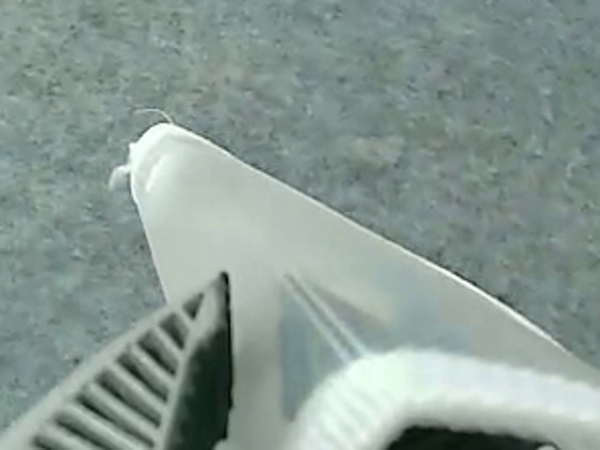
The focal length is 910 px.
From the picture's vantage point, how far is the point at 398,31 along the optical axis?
33.3 centimetres

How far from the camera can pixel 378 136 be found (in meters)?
0.312

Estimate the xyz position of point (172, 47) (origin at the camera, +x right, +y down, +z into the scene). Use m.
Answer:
(-0.043, -0.061, 0.312)

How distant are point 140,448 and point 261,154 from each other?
207mm

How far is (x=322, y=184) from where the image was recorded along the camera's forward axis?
30.0 cm

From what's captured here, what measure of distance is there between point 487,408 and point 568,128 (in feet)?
0.807

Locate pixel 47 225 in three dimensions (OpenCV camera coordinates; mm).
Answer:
(-75, 0, 274)

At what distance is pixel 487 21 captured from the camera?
34.2 cm

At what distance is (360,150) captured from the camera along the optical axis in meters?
0.308

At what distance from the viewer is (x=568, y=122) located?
12.89 inches

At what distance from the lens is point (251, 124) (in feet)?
1.000

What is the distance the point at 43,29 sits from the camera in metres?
0.305

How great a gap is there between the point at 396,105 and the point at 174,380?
0.222 m

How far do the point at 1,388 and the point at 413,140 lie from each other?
153 millimetres

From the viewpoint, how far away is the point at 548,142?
322 millimetres

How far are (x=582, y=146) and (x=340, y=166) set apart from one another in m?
0.091

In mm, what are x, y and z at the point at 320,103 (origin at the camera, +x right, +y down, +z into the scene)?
(7, -42, 313)
